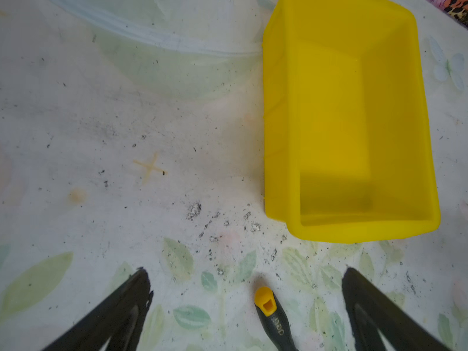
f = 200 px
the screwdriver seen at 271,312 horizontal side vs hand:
right
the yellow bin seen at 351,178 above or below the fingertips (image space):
above
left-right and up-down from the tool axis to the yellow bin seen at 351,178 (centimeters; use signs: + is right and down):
[+14.2, +4.2]
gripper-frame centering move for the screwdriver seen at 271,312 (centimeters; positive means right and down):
[+2.3, +11.3]
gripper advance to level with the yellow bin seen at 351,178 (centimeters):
17.0
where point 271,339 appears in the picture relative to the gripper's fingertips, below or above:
below
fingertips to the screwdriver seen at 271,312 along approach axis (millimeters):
51
